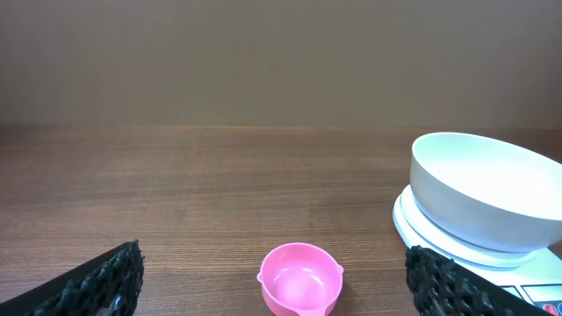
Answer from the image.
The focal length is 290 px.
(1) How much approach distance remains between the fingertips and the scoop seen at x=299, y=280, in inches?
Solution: The scoop seen at x=299, y=280: 5.0 in.
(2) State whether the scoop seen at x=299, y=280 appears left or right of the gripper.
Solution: My answer: right.
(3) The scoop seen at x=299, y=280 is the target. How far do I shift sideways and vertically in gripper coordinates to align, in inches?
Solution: Move the gripper 0.7 in right and 6.2 in down.
